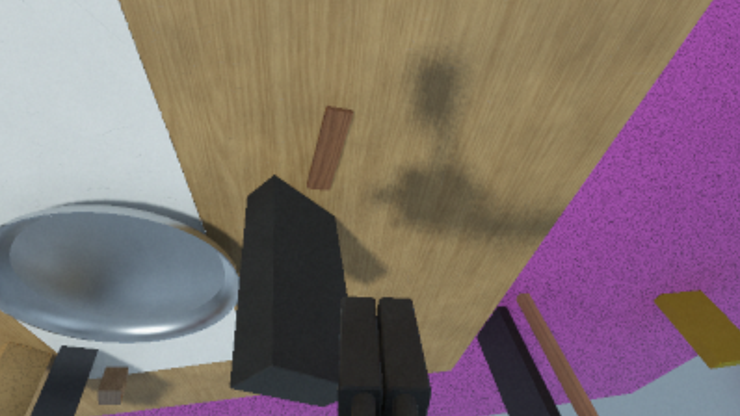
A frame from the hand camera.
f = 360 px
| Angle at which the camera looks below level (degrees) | 42 |
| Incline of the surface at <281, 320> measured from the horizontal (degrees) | 90 |
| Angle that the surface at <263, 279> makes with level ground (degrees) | 90 |
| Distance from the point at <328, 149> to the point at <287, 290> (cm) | 11.7 |
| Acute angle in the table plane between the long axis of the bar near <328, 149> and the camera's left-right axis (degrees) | 72 |
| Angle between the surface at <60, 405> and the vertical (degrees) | 0 |
